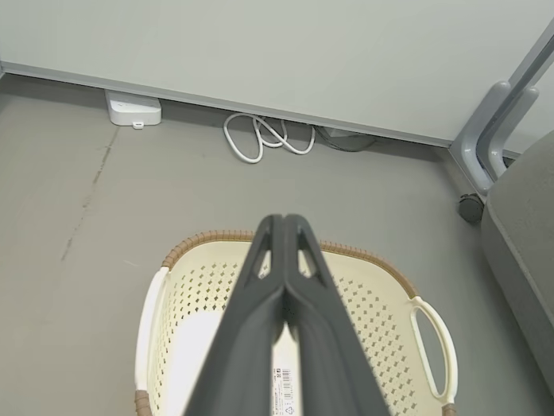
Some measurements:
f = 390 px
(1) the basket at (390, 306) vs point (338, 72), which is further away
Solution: Point (338, 72).
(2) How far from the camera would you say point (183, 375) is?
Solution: 46.4 cm.
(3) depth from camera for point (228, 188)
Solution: 70.4 cm.
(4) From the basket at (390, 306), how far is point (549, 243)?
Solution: 26.4 cm.
